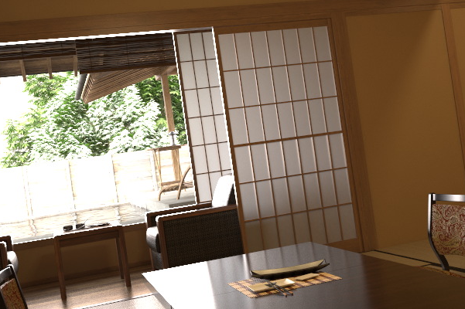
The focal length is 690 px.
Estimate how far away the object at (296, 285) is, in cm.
297.6
